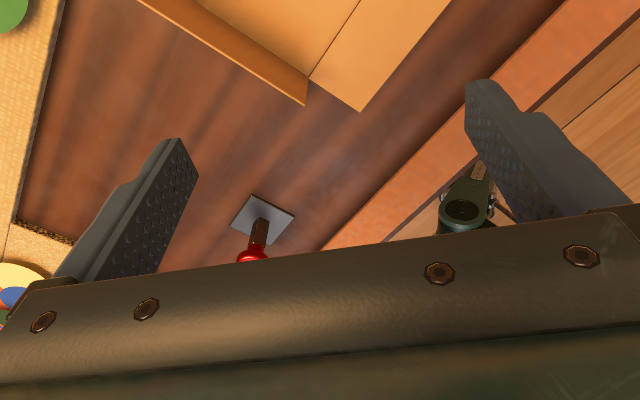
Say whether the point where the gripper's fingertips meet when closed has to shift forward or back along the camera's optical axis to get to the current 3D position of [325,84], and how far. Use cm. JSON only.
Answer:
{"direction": "forward", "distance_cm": 19.7}

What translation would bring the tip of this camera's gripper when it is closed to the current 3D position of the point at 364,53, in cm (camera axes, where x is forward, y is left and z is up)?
(18.0, -3.9, 10.2)

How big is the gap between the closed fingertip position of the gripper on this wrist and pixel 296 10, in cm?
20.8

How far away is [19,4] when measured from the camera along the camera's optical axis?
0.29 meters

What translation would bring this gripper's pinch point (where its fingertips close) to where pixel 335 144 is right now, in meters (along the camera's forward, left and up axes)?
(0.242, -0.016, 0.031)

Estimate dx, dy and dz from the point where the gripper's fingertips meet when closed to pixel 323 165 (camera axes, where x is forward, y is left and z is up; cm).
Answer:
(25.9, -0.4, 1.1)

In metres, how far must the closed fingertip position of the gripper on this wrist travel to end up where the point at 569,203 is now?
0.09

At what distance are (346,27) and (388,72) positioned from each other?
5.5 cm

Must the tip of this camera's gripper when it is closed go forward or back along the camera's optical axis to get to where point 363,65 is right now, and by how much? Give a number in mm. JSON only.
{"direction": "forward", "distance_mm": 186}

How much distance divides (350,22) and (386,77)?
58mm

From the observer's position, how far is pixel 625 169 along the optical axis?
4.353 ft

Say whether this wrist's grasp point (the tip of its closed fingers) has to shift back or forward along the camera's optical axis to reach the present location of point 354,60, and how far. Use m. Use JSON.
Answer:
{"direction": "forward", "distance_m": 0.183}

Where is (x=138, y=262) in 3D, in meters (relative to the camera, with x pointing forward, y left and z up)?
(0.114, 0.055, -0.019)

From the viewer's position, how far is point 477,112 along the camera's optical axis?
0.12m

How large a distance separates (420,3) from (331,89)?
0.10 m

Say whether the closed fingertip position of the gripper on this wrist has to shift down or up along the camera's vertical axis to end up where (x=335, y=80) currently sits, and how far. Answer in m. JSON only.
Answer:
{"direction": "up", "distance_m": 0.083}

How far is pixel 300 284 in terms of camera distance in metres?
0.06

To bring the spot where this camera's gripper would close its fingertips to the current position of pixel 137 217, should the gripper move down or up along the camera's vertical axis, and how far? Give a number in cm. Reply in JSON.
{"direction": "down", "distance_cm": 3.2}

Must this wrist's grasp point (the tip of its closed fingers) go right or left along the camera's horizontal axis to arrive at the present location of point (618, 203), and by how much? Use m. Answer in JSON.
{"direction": "right", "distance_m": 0.062}

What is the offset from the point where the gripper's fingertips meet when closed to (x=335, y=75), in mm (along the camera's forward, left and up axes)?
(192, -14, 87)
